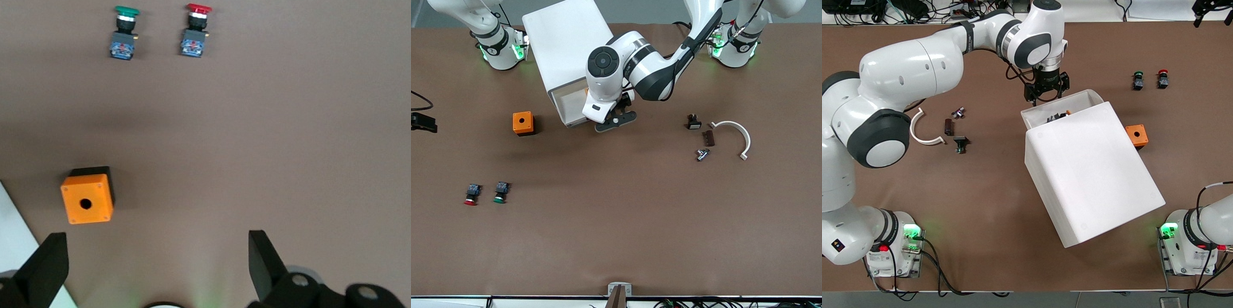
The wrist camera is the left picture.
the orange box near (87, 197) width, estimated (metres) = 0.081
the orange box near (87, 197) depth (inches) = 20.7
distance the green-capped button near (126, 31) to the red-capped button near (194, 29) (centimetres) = 10.6
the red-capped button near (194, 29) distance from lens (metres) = 0.480
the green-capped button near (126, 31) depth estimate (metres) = 0.484
